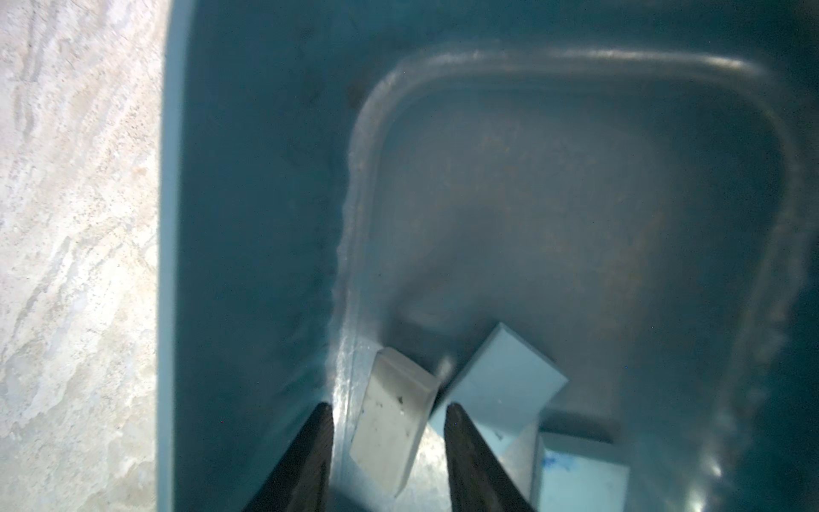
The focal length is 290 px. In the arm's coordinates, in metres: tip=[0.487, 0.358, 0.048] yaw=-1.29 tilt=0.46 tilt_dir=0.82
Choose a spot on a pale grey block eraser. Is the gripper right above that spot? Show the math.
Pale grey block eraser: at (395, 416)
Where the gripper would land: (400, 401)
Gap right in the image ≈ -0.002 m
Gap up in the image ≈ -0.007 m
Image right, in the arm's axes = (cos(yaw), sin(yaw)) = (cos(-1.29), sin(-1.29)) = (0.277, -0.961)
Image up, in the arm's axes = (-sin(yaw), cos(yaw)) = (0.961, 0.277)
Move = gap right × image right + gap up × image up = -0.002 × (0.277, -0.961) + (-0.007) × (0.961, 0.277) = (-0.007, 0.000) m
New position = tip + move = (0.487, 0.358) + (-0.007, 0.000) = (0.480, 0.358) m
Length of the move = √((-0.007)² + 0.000²) = 0.007 m
Lined up (within 0.02 m)? 0.007 < 0.02, so yes
